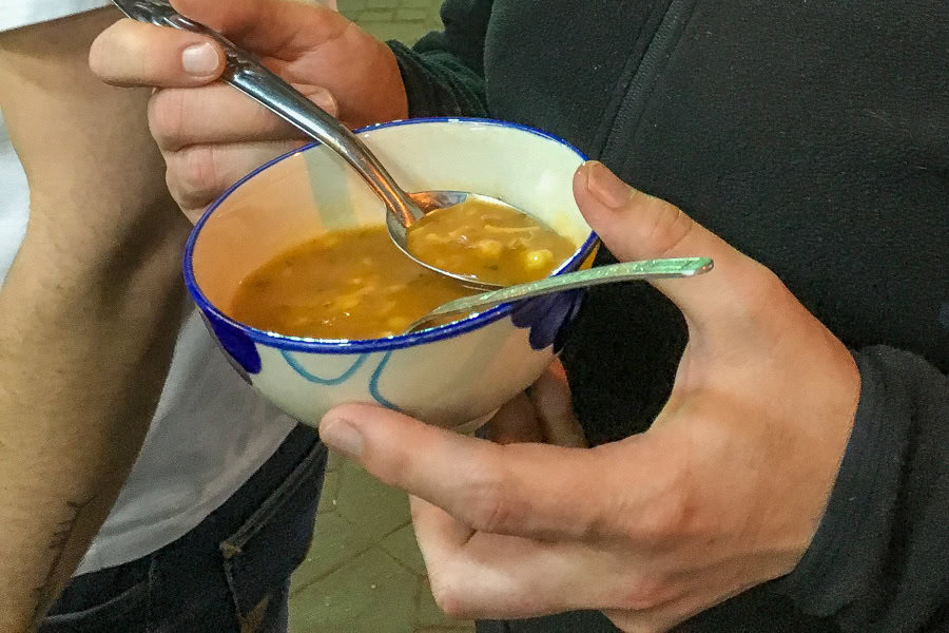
Guess how far the spot at x=816, y=439 is from the lens.
=> Roughly 0.379 m.
Tell me the distance between the camera and the metal spoon at pixel x=574, y=283.
=> Roughly 0.348 m.
How far is the spot at x=365, y=395 from me, looking through this camera?
=> Roughly 0.365 m.
distance the spot at x=816, y=439 and the metal spoon at pixel x=574, y=283
=> Roughly 0.098 m.
I'd like the distance from the camera to the spot at x=922, y=8.
=> Roughly 0.392 m.
